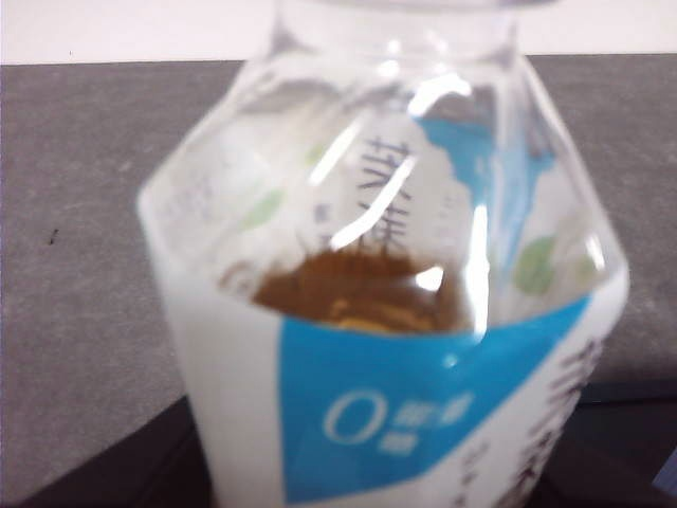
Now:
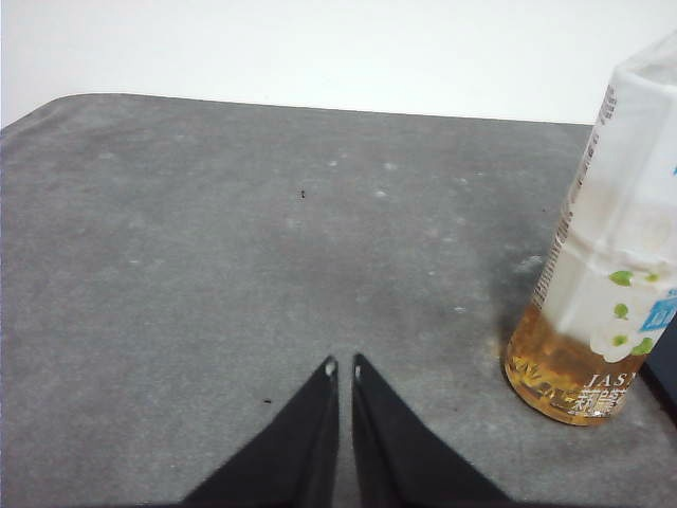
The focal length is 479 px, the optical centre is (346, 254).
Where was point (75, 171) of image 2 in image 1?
out of view
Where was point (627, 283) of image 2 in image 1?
out of view
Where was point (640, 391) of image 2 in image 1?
out of view
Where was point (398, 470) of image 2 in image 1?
on the gripper
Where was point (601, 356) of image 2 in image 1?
out of view
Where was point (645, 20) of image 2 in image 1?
out of view
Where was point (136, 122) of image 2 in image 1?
out of view
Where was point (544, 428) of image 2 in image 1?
out of view
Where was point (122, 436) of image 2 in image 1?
out of view
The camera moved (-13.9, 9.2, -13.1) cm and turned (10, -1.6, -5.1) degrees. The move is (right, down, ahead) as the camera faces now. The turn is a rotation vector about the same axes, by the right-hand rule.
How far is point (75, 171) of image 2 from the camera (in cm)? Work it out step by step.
Same point in image 1: out of view, so can't triangulate
Depth by eye ≈ 46.6 cm
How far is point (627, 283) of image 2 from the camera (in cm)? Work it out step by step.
Same point in image 1: out of view, so can't triangulate
Depth by eye ≈ 20.2 cm
